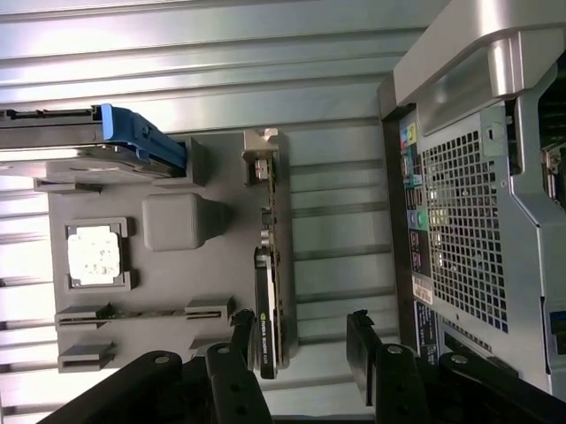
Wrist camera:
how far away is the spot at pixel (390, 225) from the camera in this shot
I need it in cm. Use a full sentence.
The spot at pixel (390, 225) lies at roughly 30.6cm from the camera.
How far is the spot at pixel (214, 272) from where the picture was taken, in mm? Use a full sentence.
From the lens, the spot at pixel (214, 272) is about 316mm away.
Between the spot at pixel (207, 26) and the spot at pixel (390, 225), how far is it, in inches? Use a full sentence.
As the crow flies, the spot at pixel (390, 225) to the spot at pixel (207, 26) is 9.7in.
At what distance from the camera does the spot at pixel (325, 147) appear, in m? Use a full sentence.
Along the camera's viewing axis, the spot at pixel (325, 147) is 0.321m out.
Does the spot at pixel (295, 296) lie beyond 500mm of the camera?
No.
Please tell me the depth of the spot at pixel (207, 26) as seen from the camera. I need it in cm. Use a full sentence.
The spot at pixel (207, 26) has a depth from the camera of 31.7cm.
